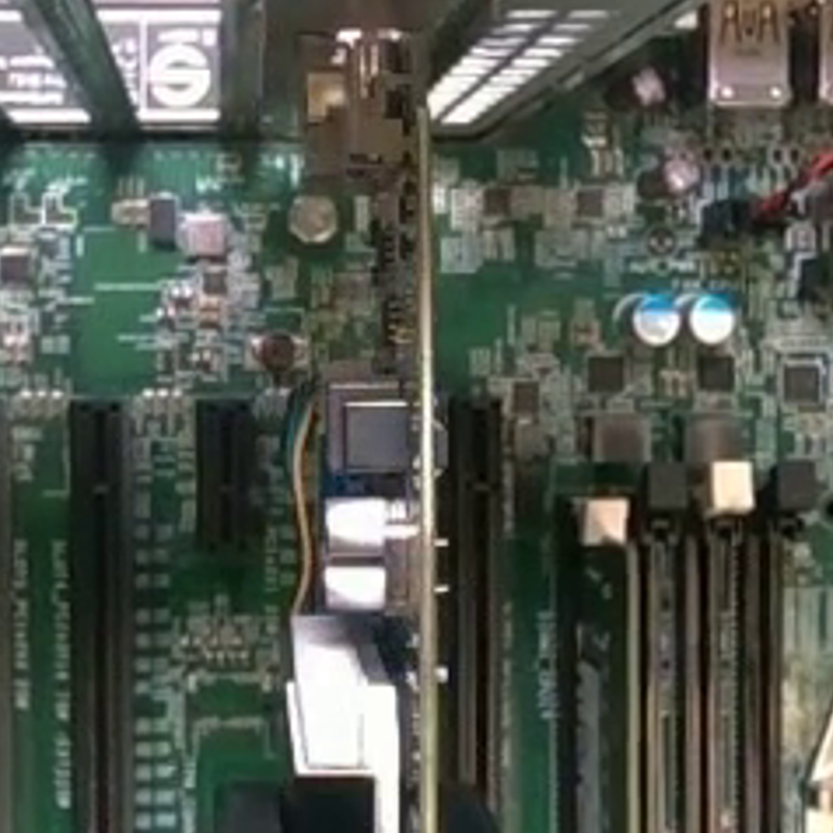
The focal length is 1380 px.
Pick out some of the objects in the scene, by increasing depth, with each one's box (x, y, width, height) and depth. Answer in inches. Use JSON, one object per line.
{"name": "black memory slot", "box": [192, 399, 70, 154], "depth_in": 9.0}
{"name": "black PCIe slot", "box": [441, 396, 67, 409], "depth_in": 9.0}

